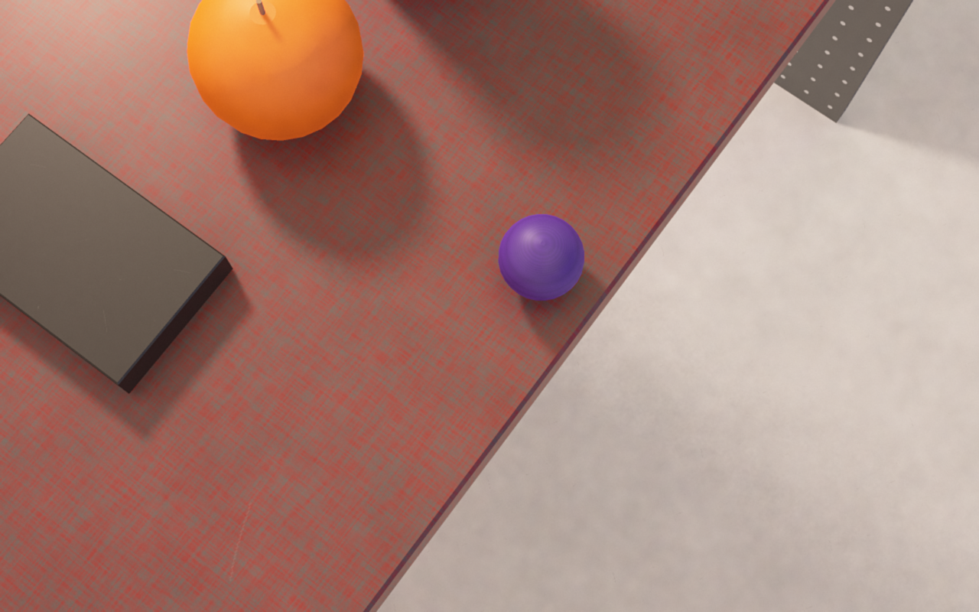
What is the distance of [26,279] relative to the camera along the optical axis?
0.593 meters

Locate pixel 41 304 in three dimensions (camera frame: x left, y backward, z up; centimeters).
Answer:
(20.4, -59.0, 0.1)

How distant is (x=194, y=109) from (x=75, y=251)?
95 millimetres

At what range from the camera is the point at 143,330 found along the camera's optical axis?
586 millimetres

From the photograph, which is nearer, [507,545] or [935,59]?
[507,545]

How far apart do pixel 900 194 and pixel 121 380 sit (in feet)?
3.546

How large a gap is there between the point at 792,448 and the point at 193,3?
906 mm

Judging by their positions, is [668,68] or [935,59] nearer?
[668,68]

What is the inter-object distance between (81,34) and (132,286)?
0.480 ft

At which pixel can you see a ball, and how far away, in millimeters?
(541, 257), 576 millimeters

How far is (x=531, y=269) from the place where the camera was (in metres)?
0.578

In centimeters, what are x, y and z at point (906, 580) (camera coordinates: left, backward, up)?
(-42.9, -132.9, -28.2)

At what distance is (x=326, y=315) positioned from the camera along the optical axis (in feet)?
1.999

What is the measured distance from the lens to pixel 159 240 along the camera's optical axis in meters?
0.598

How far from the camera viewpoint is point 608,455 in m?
1.365

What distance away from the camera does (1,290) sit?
592 millimetres

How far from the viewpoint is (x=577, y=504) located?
1.351 meters

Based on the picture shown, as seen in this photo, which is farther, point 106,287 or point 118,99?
point 118,99
